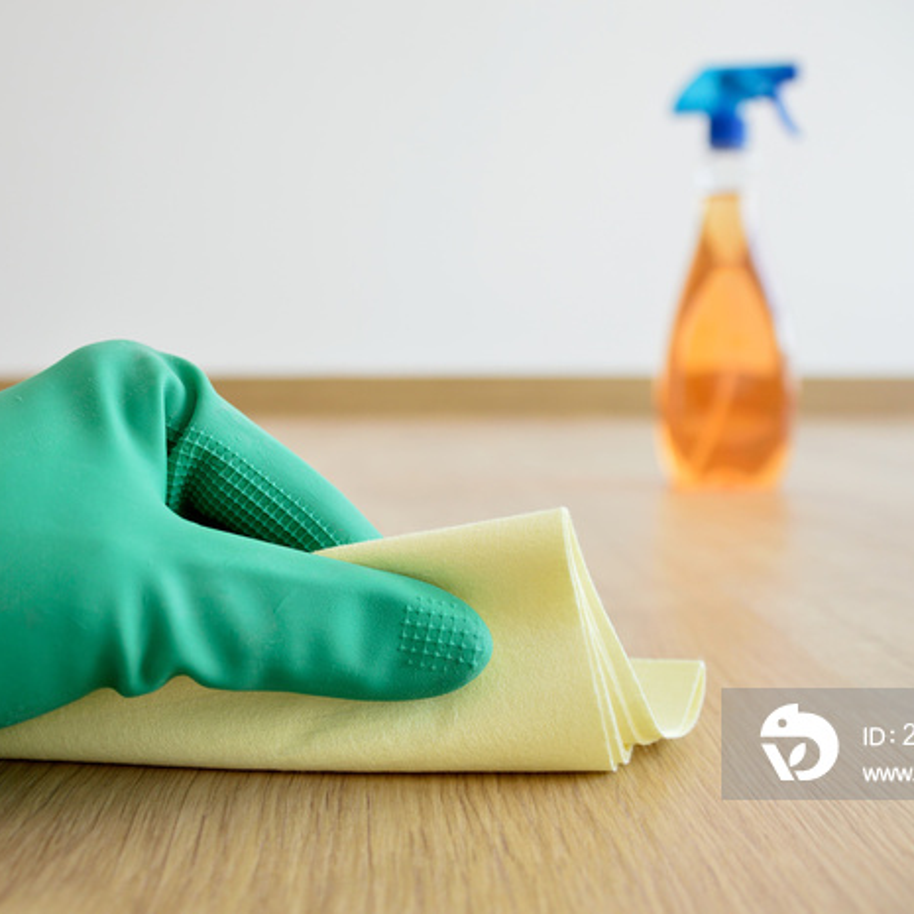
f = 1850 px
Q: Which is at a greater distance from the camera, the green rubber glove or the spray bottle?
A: The spray bottle.
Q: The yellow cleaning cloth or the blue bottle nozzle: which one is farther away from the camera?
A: The blue bottle nozzle.
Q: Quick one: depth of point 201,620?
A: 50.9 centimetres.
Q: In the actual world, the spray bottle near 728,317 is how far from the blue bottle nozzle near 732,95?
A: 13.4 centimetres.
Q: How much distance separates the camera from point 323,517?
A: 57.4 centimetres.
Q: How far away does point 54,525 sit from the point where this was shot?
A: 50.6 centimetres.
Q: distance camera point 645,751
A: 57.0 centimetres.
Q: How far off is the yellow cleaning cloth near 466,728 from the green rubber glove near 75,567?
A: 12.4 centimetres.
